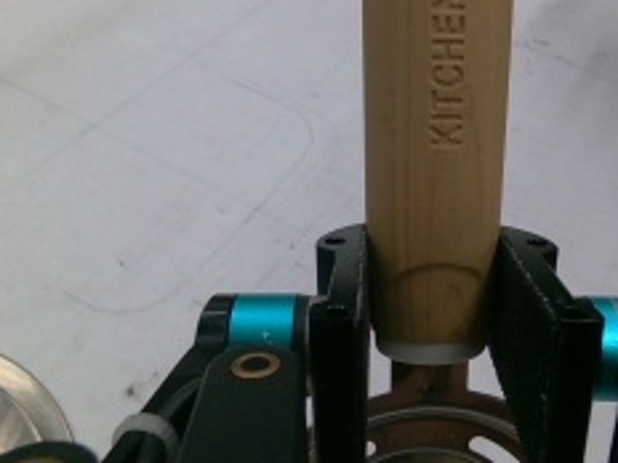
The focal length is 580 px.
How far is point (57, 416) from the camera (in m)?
0.198
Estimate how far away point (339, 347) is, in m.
0.074
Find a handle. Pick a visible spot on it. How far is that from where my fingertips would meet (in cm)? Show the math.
Where the fingertips would meet: pixel (425, 285), depth ≈ 11.4 cm
Handle: pixel (432, 89), depth ≈ 8.7 cm
Ahead = object depth - fingertip depth = 8.7 - 11.4 = -2.7 cm
Right of the fingertips ≈ -0.1 cm
Down from the fingertips ≈ -3.1 cm
Distance = √(ahead² + right² + down²) = √((-2.7)² + (-0.1)² + (-3.1)²) = 4.1 cm
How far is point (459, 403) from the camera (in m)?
0.099
